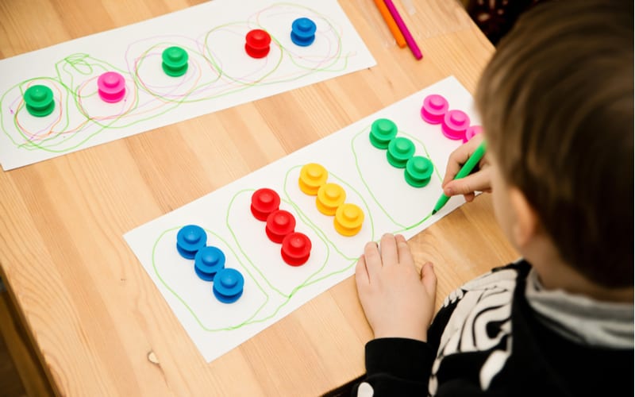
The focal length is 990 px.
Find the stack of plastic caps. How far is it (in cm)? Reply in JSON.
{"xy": [209, 264], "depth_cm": 81.0}
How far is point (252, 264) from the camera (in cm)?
82.8
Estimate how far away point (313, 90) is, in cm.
93.6
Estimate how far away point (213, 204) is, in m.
0.854
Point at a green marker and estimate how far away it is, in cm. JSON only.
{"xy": [463, 173], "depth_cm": 87.0}
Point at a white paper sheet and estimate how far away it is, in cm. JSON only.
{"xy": [326, 248], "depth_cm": 84.8}
